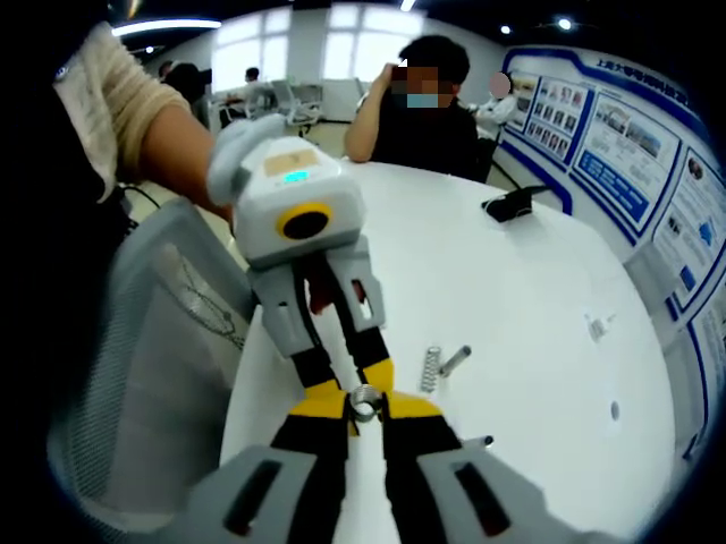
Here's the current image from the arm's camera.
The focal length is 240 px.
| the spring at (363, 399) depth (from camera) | 117 millimetres |
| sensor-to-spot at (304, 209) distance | 98 millimetres |
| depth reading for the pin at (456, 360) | 215 millimetres |
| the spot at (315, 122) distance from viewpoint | 2175 millimetres |
